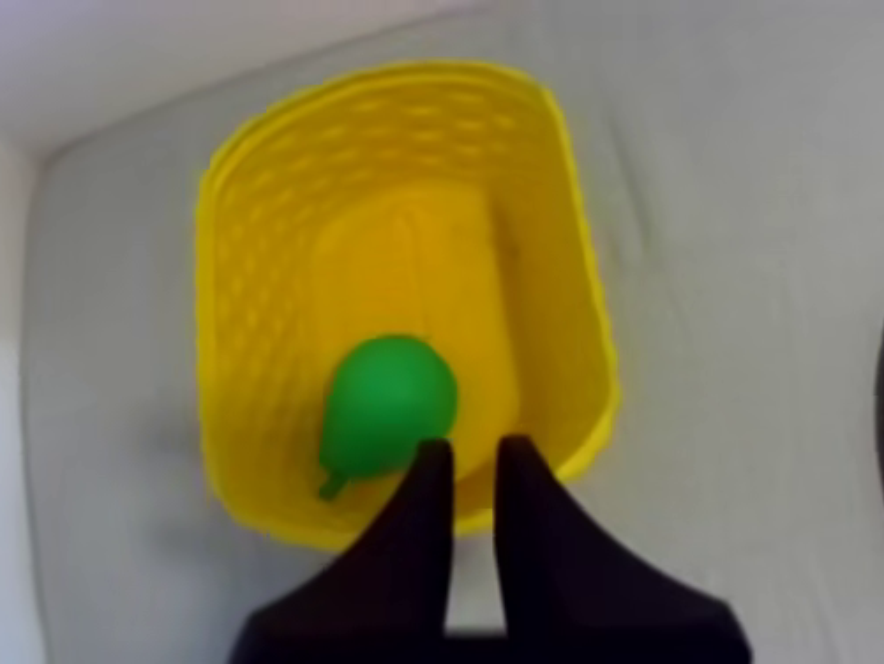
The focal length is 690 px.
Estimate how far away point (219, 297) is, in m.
0.318
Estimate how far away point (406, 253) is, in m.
0.404
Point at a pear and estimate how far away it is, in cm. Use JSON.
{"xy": [389, 405], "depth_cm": 35.5}
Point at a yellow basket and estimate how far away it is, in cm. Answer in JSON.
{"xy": [577, 230], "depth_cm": 29.2}
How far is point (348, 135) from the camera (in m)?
0.344
